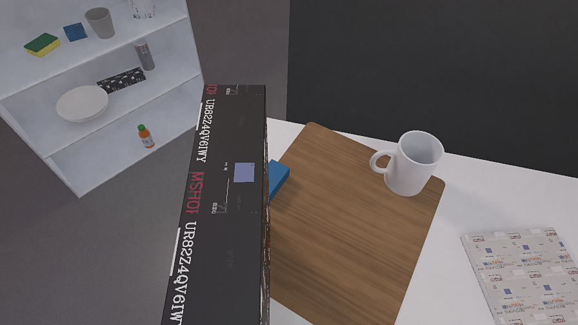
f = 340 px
Could you check which is nearer to the camera, the mug at 408,171 or the surface at 451,73?
Answer:
The mug at 408,171.
Could you check which is nearer to the camera, the surface at 409,180 or the surface at 262,153?
Answer:
The surface at 262,153.
Could you check which is nearer to the camera, the surface at 143,220 or the surface at 191,272?
Answer:
The surface at 191,272.
Could you check which is nearer to the camera, the surface at 429,265 or the surface at 223,129?
Answer:
The surface at 223,129.
how far between the surface at 451,73 and the mug at 408,171
Answer:
Approximately 420 mm.
